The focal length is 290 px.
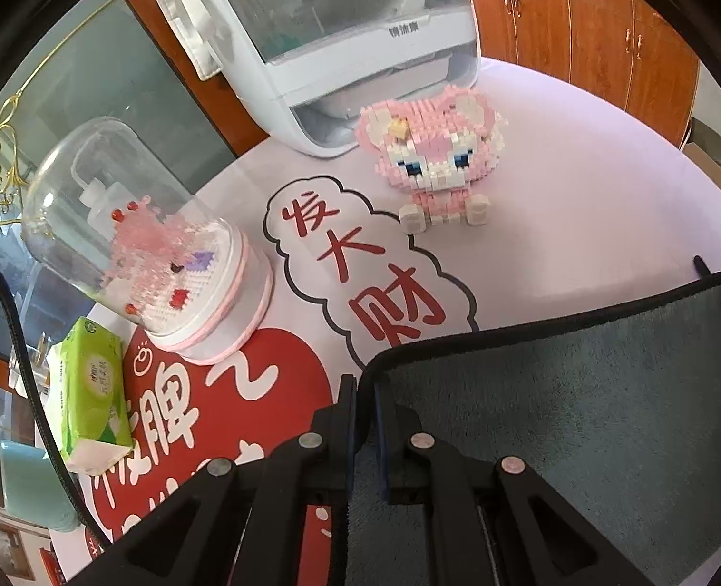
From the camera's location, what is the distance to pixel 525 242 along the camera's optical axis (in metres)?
0.163

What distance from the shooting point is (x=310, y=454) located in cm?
7.0

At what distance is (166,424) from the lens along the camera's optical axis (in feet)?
0.573

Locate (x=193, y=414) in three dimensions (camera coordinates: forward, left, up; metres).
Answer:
(0.172, 0.120, -0.086)

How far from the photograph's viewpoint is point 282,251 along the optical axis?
0.718ft

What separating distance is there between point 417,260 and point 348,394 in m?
0.103

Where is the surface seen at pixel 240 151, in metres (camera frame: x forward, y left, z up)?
(0.359, 0.170, 0.206)

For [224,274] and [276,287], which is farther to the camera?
[276,287]

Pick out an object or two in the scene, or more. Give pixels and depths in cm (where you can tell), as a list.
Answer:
- green tissue pack (91,392)
- pink table (574,178): 17.5 cm
- white appliance (350,59): 17.3 cm
- grey-green towel (574,406): 10.6 cm
- pink brick-built cat (436,163): 14.7 cm

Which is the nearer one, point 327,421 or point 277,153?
point 327,421

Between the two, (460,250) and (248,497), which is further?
(460,250)

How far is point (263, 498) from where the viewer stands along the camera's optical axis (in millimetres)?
52

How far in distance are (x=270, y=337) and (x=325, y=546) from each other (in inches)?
5.26

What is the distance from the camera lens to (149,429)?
0.579 ft

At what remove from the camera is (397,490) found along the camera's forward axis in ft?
0.205

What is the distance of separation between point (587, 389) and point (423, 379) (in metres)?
0.087

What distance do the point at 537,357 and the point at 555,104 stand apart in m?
0.308

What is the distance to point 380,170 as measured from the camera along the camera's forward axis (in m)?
0.168
